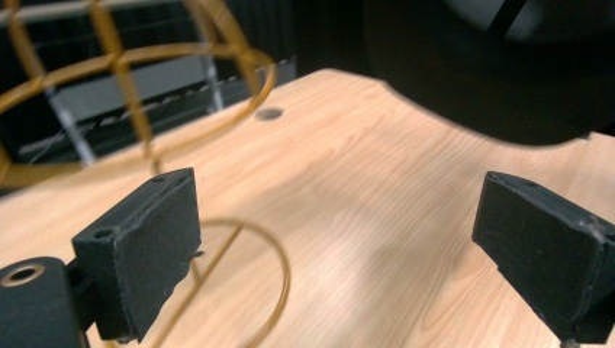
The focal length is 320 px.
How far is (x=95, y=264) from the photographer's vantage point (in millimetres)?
58

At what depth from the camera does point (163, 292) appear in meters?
0.074

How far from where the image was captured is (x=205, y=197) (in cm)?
38.5

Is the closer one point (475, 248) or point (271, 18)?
point (475, 248)

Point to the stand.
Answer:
[124,65]

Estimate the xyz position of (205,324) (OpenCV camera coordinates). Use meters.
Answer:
(-0.083, 0.121, 0.252)

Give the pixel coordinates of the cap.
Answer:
(492,71)

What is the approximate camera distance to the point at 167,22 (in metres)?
1.774

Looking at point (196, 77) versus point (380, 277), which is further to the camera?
point (196, 77)

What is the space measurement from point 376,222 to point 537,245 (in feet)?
0.866

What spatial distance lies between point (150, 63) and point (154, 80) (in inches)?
3.70

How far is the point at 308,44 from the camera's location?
1489 mm

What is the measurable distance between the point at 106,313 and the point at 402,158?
407 millimetres

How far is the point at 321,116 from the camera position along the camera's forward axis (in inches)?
21.60

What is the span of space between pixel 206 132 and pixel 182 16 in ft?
5.438

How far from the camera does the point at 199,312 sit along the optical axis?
26.1cm

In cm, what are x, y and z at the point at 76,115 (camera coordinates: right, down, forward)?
(-107.4, -27.4, 144.7)

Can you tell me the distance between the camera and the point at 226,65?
2376 millimetres

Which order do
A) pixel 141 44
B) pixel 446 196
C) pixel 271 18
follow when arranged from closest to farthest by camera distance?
pixel 446 196 < pixel 141 44 < pixel 271 18
